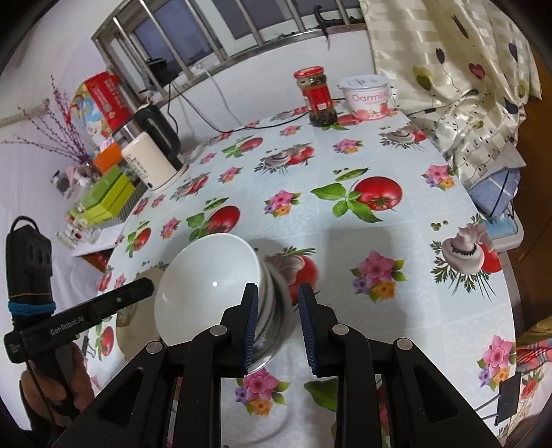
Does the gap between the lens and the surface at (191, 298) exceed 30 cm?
no
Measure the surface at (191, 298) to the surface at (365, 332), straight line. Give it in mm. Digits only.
169
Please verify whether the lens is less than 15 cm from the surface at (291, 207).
no
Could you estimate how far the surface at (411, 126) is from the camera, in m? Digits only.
0.313
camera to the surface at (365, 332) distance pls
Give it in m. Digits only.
0.170
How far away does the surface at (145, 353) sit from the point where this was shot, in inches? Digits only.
2.4
